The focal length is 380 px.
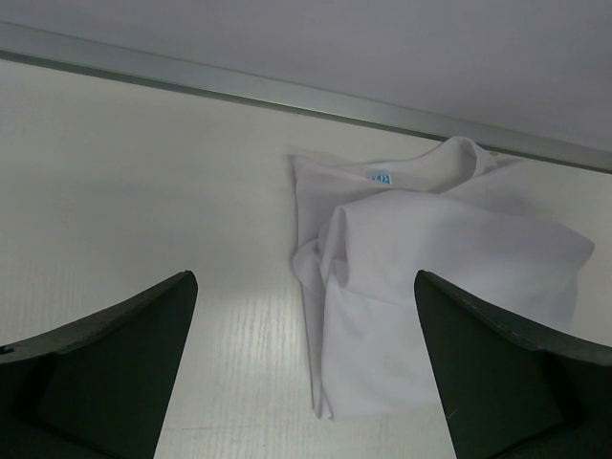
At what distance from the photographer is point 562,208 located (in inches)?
15.84

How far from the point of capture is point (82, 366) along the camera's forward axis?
2.96 inches

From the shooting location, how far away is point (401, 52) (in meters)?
0.265

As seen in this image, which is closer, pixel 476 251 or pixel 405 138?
pixel 476 251

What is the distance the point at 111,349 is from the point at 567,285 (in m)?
0.344

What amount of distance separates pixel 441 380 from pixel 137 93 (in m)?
0.285

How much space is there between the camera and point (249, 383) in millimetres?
294

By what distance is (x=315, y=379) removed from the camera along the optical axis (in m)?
0.307

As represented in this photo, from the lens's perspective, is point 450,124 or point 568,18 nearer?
point 568,18

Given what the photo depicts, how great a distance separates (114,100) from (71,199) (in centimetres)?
8.0

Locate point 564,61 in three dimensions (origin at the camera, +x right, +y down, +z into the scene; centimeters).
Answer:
(17.8, -12.1, 25.8)

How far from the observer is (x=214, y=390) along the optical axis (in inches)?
11.28

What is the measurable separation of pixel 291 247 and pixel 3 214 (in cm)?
20.5

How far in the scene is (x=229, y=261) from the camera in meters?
0.295

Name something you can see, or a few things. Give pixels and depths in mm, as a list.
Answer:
- metal rail [191,76]: 301 mm
- small blue label [381,177]: 336 mm

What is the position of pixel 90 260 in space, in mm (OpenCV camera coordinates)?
(-157, 18, 268)

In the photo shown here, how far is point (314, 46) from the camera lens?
0.269 metres

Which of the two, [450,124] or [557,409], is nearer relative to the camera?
[557,409]
